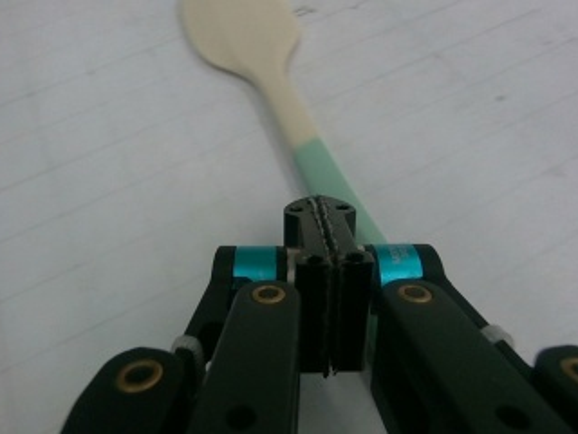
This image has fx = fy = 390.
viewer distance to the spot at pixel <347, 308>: 0.08 metres
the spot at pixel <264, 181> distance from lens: 0.12 metres
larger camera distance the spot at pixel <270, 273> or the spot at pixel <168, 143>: the spot at pixel <168, 143>
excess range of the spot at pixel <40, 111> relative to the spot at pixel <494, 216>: 0.03 metres
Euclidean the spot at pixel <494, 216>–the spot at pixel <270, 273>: 0.07 metres
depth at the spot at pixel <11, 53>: 0.16 metres
